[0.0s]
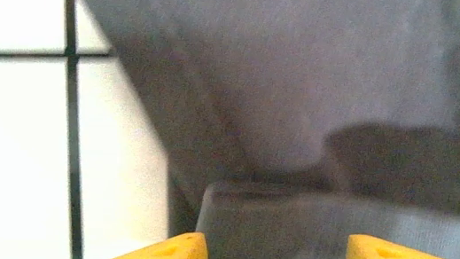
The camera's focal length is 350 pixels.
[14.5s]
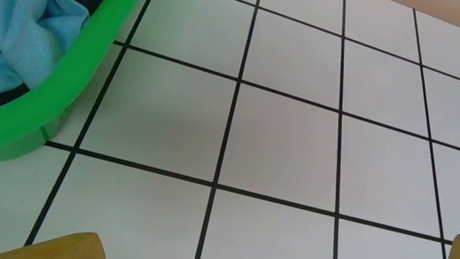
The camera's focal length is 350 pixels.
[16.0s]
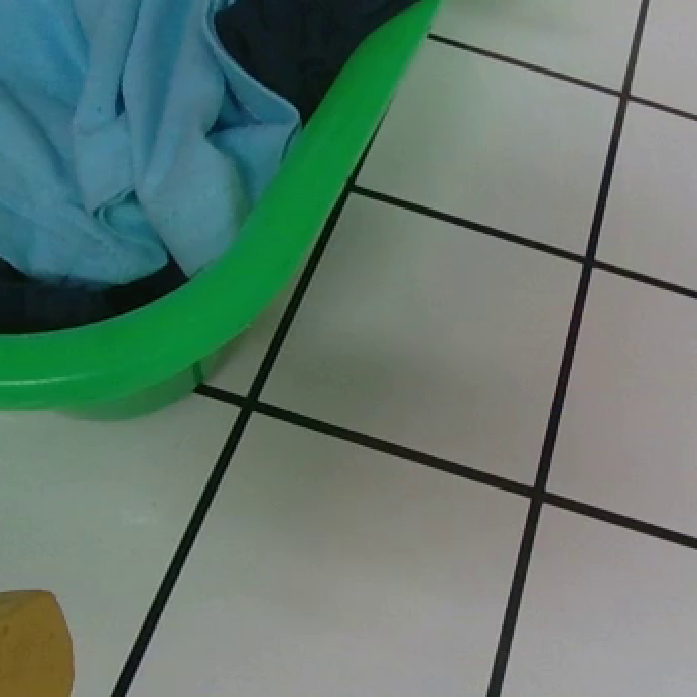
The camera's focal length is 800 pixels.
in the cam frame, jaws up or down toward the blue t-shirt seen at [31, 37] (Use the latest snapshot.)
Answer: up
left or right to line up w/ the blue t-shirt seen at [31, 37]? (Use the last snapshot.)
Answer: left
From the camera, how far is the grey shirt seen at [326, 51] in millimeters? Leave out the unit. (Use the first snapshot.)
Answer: 146
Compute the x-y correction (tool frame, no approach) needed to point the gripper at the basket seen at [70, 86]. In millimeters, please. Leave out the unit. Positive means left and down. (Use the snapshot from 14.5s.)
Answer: [+95, -16]
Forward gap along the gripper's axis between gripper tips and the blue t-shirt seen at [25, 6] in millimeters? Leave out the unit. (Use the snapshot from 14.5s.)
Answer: 119
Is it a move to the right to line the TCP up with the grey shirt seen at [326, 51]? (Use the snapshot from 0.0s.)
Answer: yes
